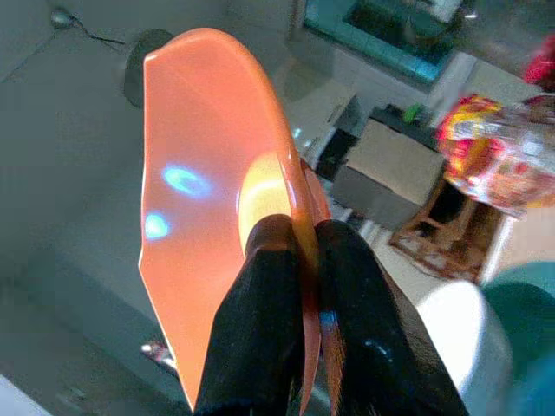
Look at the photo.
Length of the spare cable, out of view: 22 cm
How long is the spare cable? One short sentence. The spare cable is 22 cm long.
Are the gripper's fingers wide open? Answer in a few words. No, they're nearly closed.
What distance is there between pixel (x=258, y=227) and the orange plate at (x=221, y=217)? Approx. 0.119 meters.
Tell me by how much pixel (x=531, y=282) is farther from the camera than the orange plate at (x=221, y=217). Approx. 0.089 meters.
Work out how far pixel (x=489, y=386) is from the camera's viewpoint. Approx. 0.240 meters.
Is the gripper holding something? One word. Yes
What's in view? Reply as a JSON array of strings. ["orange plastic dish", "black gripper fingers", "shiny red and yellow wrapper", "cardboard-brown box-like object", "wooden object with openings", "white rounded object", "teal rounded object", "window-like panel", "wall"]
